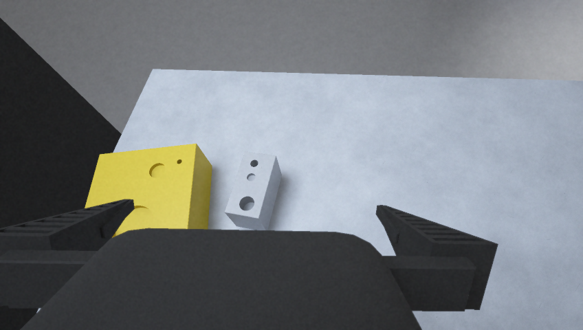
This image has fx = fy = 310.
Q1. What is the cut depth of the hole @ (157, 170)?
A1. 5 millimetres

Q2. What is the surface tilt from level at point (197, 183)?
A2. 90 deg

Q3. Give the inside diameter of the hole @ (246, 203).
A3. 17 millimetres

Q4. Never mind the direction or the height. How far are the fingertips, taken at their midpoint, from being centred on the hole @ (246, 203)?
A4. 91 millimetres

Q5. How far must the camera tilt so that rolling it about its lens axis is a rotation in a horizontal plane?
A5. 29 deg

